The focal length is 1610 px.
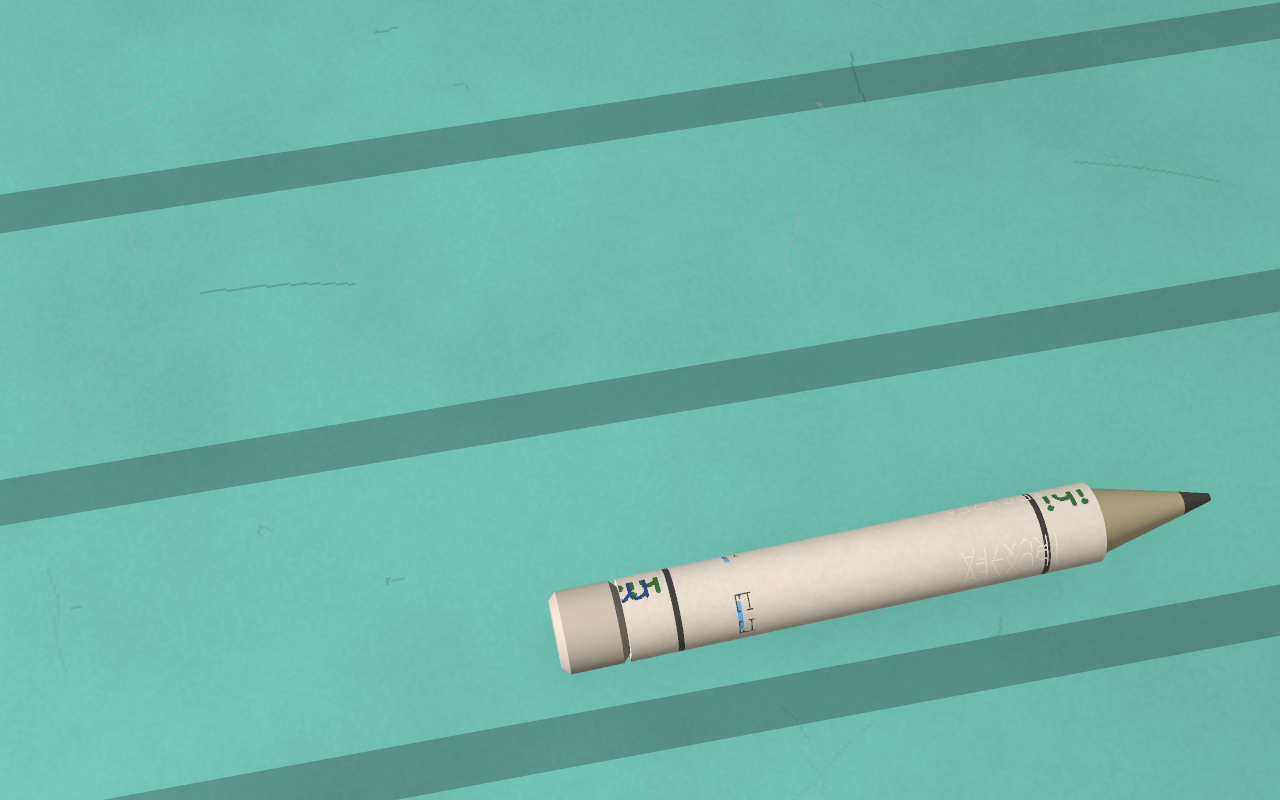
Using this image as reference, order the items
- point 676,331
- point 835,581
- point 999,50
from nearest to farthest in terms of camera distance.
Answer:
point 835,581 → point 676,331 → point 999,50

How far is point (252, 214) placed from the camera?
0.24 meters

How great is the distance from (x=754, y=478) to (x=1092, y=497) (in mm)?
45

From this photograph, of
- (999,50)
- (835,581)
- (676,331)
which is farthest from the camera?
(999,50)

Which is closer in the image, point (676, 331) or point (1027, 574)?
point (1027, 574)

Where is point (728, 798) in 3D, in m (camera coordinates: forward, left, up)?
(0.206, -0.011, -0.051)

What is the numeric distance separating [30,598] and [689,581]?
0.291 feet

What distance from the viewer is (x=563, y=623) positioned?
204 mm

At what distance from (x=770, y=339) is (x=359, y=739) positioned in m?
0.08

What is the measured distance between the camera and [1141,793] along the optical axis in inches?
8.13

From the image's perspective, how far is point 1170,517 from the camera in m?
0.21

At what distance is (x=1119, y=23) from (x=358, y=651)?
15.4cm

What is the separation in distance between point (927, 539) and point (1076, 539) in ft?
0.07

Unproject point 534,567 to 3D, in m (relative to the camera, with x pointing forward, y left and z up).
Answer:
(0.218, 0.014, -0.023)

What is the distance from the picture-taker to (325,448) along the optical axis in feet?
0.74

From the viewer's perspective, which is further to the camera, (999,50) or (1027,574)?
(999,50)

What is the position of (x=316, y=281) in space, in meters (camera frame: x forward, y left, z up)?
(0.236, 0.048, 0.017)

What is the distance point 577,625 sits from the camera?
0.20 meters

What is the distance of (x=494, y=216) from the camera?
241 millimetres

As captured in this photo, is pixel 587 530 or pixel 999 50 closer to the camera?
pixel 587 530

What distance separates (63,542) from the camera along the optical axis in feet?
0.72

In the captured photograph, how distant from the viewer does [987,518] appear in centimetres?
21.0

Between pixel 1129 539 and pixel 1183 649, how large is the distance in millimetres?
16
